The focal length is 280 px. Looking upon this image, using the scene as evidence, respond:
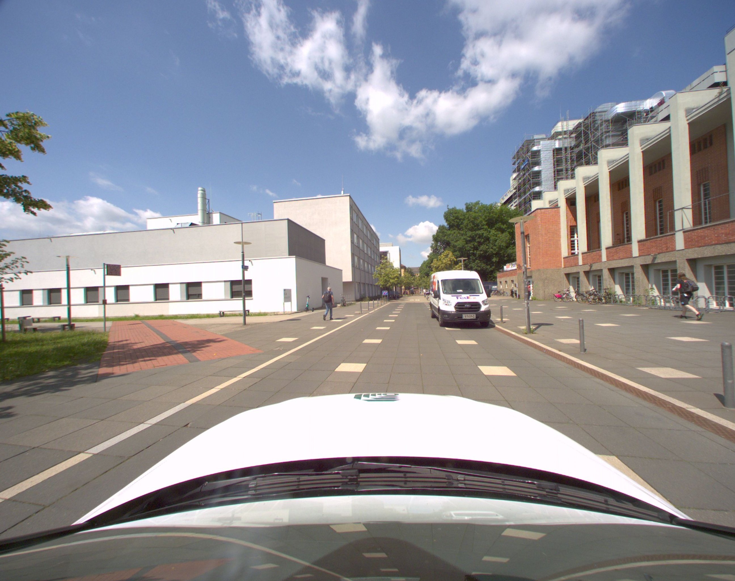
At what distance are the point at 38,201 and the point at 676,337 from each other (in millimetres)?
15997

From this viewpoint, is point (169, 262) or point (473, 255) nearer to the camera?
point (169, 262)

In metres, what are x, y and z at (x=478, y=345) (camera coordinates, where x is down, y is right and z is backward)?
(1.51, 2.84, -7.36)

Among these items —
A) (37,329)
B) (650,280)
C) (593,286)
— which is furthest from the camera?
(593,286)

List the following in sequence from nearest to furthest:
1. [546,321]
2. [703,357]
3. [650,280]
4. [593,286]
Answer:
[703,357], [546,321], [650,280], [593,286]

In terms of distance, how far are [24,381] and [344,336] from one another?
267 inches

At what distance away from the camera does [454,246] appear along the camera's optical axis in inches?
2213

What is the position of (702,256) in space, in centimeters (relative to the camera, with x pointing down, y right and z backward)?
(-161, 1686, -1404)

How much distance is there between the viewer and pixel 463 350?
6701 mm

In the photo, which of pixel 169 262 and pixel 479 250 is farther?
pixel 479 250

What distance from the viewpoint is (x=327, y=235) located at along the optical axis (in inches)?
1634

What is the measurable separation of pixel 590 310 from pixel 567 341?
33.2ft

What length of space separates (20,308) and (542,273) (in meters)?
50.2

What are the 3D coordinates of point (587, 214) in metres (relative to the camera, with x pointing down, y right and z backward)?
(-7.01, 20.58, -26.36)

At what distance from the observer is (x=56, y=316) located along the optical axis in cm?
2547

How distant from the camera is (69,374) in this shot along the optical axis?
516cm

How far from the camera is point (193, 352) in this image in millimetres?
7002

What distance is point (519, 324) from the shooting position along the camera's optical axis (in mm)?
11283

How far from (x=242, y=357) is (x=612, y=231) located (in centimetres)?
2989

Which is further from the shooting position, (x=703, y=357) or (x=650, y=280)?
(x=650, y=280)

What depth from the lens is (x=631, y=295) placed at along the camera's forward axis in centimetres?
1716

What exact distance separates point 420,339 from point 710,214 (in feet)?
66.0

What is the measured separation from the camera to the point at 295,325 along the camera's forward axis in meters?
12.5
